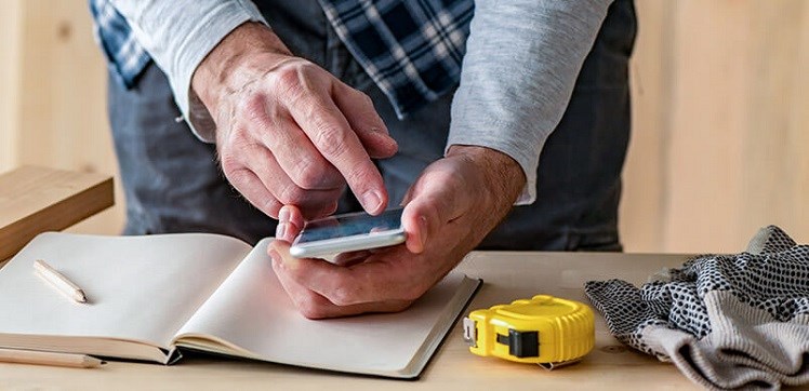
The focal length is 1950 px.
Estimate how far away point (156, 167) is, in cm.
165.5
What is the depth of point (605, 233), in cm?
166.5
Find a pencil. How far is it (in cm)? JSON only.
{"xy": [60, 281], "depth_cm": 127.0}
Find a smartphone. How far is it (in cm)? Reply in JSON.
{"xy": [348, 233], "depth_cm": 118.9}
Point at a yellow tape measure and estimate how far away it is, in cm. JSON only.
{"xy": [532, 331], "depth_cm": 114.9}
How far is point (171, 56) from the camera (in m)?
1.414
